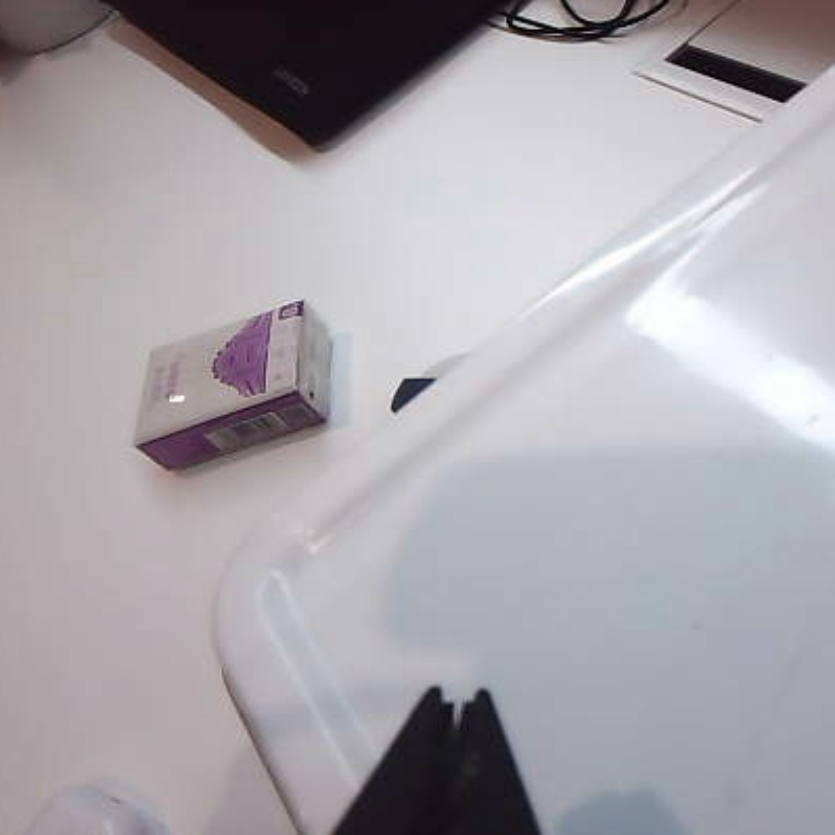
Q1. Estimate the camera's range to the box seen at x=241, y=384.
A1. The camera is 38.6 centimetres from the box.

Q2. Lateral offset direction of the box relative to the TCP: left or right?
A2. Left.

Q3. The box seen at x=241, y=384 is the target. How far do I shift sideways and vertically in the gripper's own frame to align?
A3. Move the gripper 12.1 centimetres to the left and 12.9 centimetres down.

